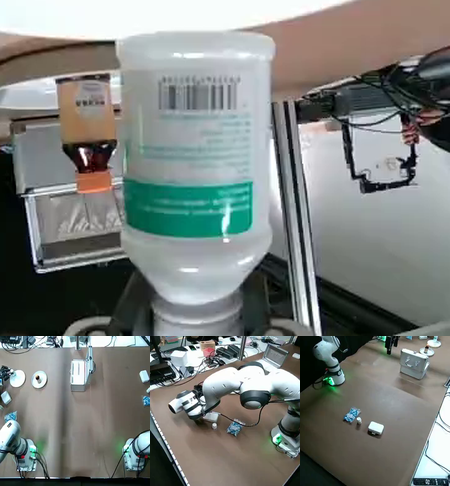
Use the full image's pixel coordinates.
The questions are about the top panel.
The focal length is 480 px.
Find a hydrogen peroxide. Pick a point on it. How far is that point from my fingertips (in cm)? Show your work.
Where the fingertips would meet: at (200, 296), depth ≈ 15.6 cm
Hydrogen peroxide: at (196, 172), depth ≈ 12.6 cm
Ahead = object depth - fingertip depth = 12.6 - 15.6 = -3.0 cm
Right of the fingertips ≈ 0.1 cm
Down from the fingertips ≈ -4.2 cm
Straight-line distance = √(ahead² + right² + down²) = √((-3.0)² + 0.1² + (-4.2)²) = 5.2 cm
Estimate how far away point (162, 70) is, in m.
0.124
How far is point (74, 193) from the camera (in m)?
0.944
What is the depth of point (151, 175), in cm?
12.9
